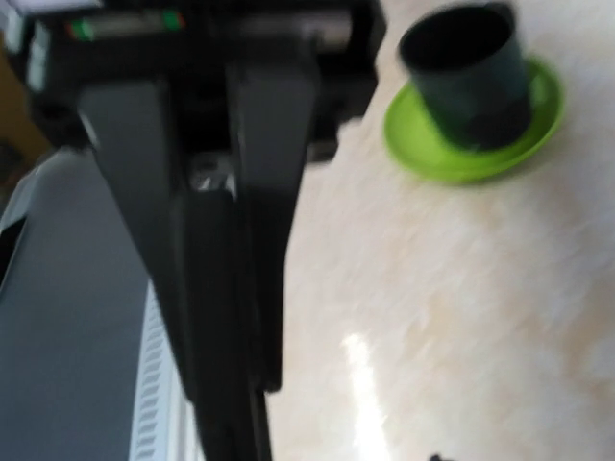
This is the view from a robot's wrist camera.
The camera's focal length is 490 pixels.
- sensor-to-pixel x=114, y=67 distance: 11 cm
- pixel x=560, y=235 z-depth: 29 cm
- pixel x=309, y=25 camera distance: 12 cm
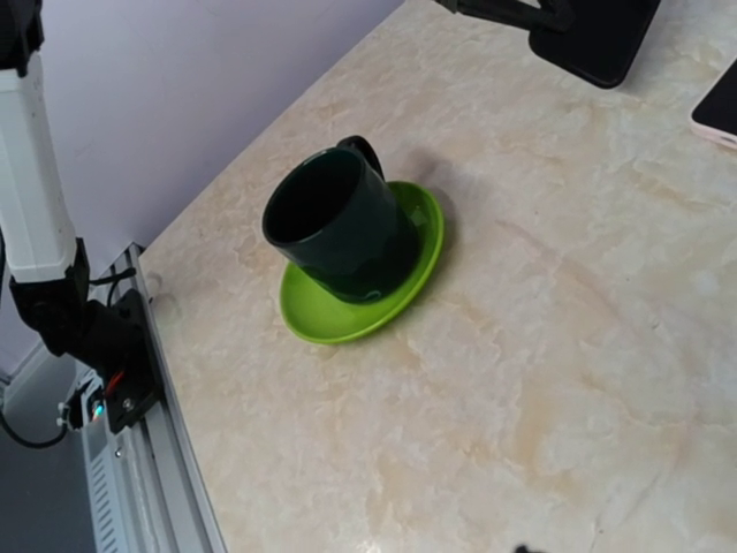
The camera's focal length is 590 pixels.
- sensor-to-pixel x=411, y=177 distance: 50 cm
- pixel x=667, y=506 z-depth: 25 cm
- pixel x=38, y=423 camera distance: 64 cm
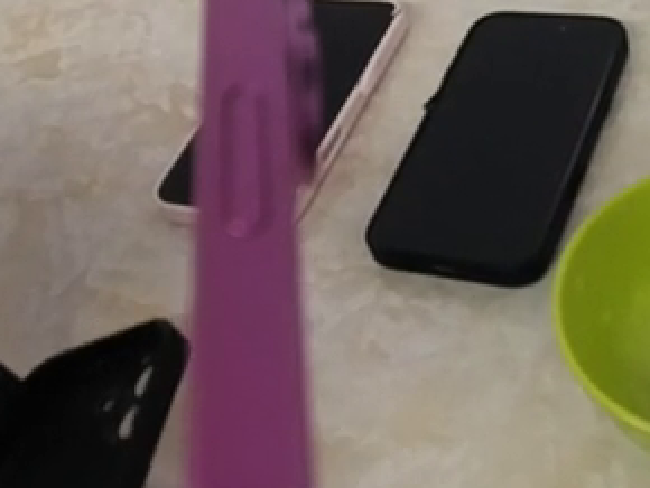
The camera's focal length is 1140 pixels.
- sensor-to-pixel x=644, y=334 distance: 40 cm
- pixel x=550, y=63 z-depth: 50 cm
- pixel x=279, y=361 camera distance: 7 cm
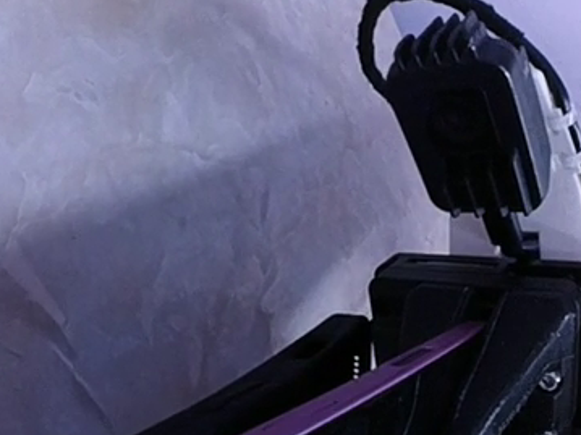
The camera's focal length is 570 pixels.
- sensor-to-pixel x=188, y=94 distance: 24 cm
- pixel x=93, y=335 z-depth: 17 cm
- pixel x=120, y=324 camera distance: 18 cm
